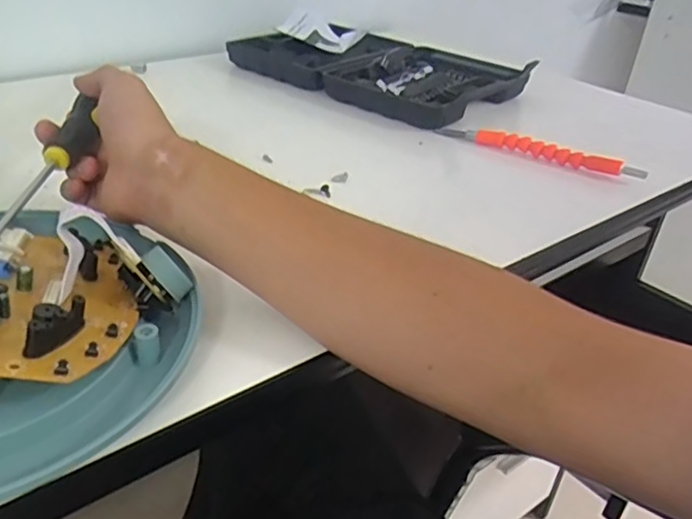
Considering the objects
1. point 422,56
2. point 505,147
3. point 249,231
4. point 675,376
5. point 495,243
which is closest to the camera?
point 675,376

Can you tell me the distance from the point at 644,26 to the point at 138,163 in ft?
4.62

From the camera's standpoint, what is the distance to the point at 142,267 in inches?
13.34

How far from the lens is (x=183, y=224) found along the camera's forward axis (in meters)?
0.36

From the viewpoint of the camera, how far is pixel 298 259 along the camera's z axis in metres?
0.34

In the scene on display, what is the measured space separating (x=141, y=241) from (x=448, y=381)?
0.713 feet

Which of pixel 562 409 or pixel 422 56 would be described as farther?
pixel 422 56

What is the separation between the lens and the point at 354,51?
31.60 inches

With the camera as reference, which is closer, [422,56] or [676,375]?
[676,375]

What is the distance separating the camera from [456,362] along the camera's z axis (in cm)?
32.6

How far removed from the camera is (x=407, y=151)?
655 mm

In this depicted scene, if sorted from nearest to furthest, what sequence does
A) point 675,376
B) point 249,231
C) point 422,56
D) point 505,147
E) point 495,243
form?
point 675,376, point 249,231, point 505,147, point 495,243, point 422,56

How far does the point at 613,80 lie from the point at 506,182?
3.763 ft

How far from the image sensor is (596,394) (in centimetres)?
30.2

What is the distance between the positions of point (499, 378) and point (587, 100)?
59.7cm

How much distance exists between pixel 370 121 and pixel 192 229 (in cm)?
34.4

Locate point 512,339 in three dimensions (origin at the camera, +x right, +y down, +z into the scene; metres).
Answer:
(0.083, 0.040, 0.321)

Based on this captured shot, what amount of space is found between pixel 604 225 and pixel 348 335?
287mm

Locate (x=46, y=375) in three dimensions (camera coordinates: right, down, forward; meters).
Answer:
(-0.133, 0.052, 0.272)

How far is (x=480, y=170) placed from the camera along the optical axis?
2.098ft

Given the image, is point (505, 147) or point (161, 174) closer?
point (161, 174)

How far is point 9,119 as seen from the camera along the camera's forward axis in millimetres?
592

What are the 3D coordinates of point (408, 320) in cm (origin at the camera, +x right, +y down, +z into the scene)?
(3.2, 3.2, 32.8)
